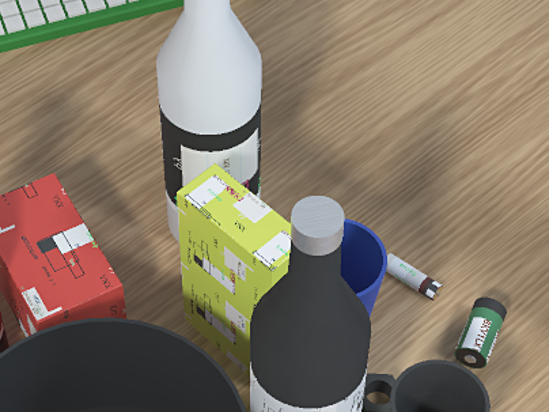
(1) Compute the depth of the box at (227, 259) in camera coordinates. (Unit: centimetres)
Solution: 99.6 centimetres
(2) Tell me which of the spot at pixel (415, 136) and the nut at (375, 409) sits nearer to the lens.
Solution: the nut at (375, 409)
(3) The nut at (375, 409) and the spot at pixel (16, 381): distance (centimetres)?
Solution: 26.2 centimetres
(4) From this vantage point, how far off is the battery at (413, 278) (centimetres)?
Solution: 113.4 centimetres
